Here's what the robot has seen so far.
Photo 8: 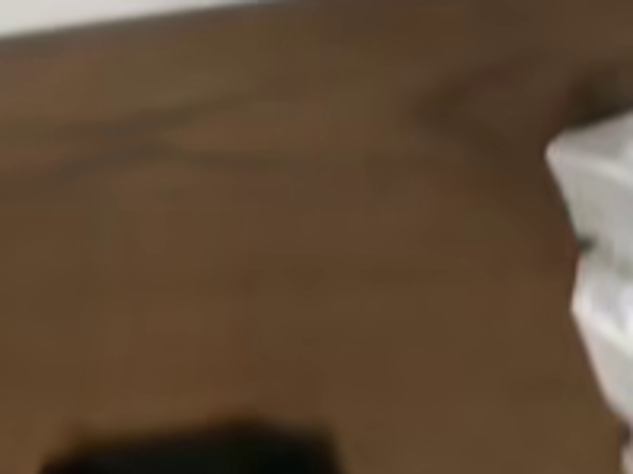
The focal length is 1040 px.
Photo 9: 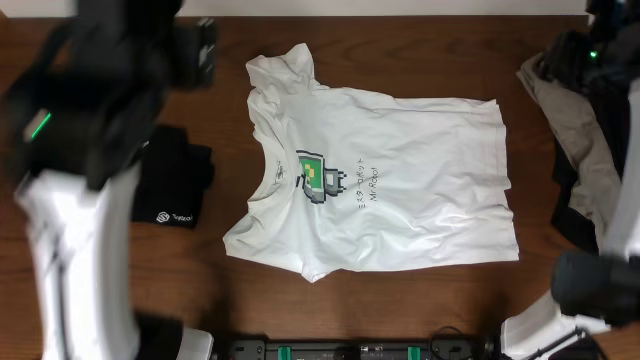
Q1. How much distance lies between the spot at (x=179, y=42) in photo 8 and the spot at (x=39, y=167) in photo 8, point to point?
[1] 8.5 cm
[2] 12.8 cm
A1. 2

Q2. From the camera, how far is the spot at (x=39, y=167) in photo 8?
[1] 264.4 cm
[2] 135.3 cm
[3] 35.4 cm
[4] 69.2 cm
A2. 4

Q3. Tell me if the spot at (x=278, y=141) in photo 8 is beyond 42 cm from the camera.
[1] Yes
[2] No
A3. 1

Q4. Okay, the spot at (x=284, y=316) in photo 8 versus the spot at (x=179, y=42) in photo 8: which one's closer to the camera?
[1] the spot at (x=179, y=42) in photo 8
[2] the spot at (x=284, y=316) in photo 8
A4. 2

